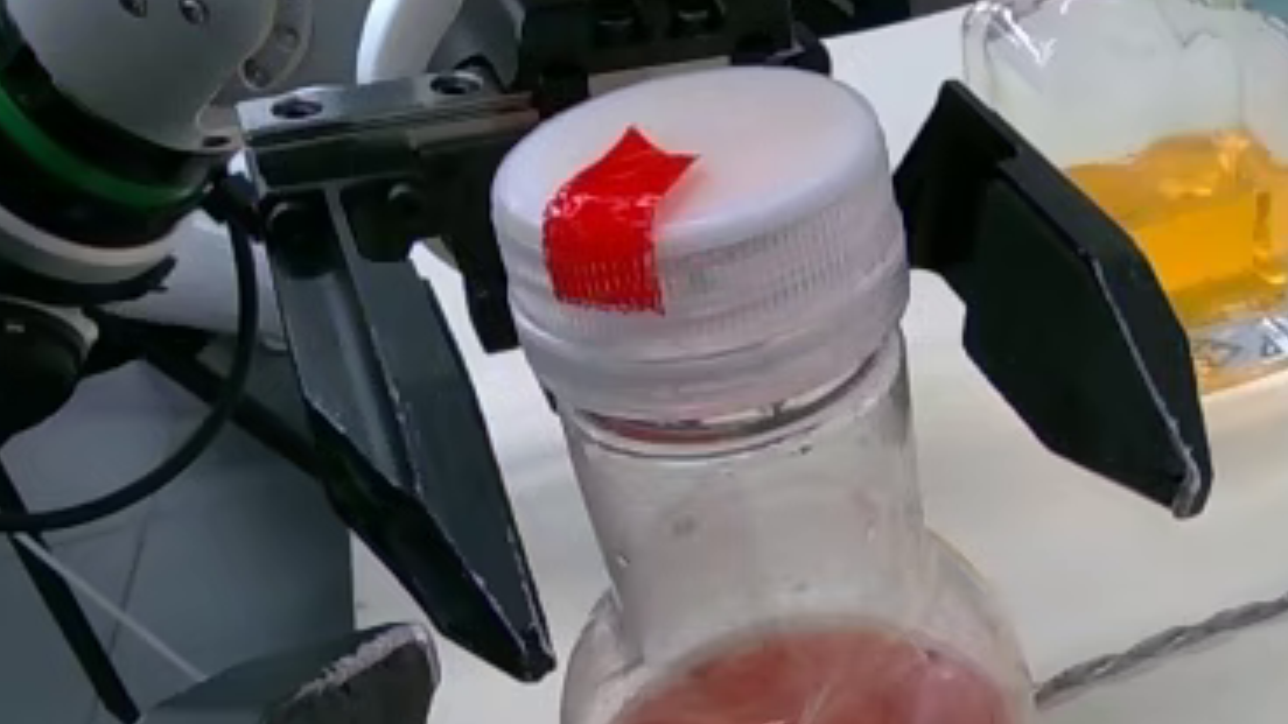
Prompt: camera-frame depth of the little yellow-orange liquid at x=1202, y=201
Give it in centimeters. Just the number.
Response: 38.4

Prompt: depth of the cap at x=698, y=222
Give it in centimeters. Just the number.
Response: 11.9

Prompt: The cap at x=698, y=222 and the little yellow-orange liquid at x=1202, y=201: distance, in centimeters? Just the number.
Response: 30.3

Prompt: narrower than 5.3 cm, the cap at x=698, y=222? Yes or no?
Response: yes

